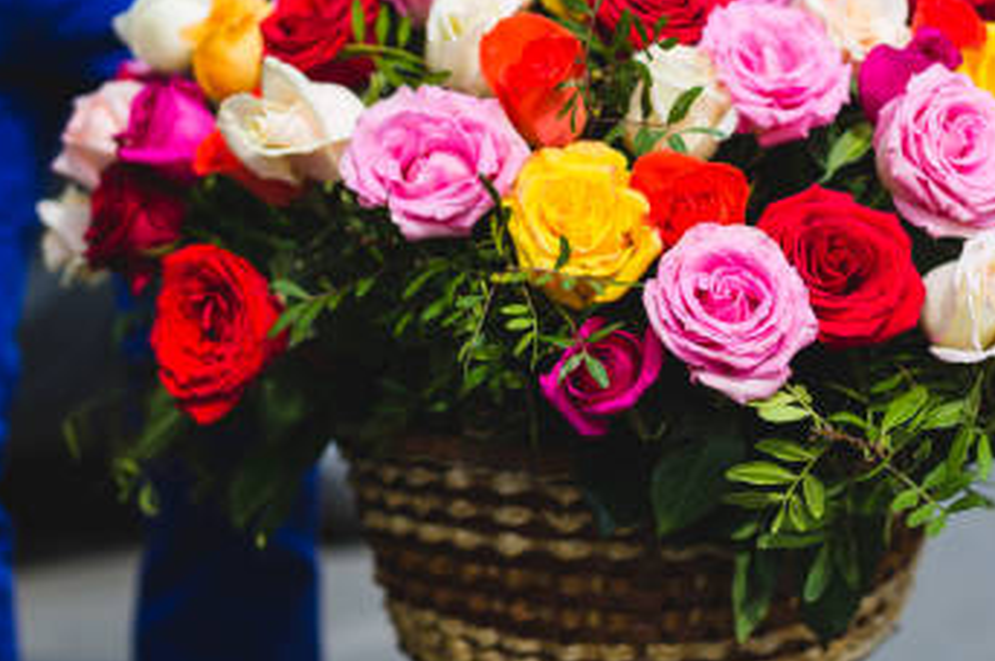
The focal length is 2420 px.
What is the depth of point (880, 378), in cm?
111.1
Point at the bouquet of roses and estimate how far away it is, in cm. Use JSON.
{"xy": [662, 201], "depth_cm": 110.4}
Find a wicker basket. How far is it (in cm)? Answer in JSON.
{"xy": [578, 589], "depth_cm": 113.2}
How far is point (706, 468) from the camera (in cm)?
108.9
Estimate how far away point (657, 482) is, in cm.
108.8
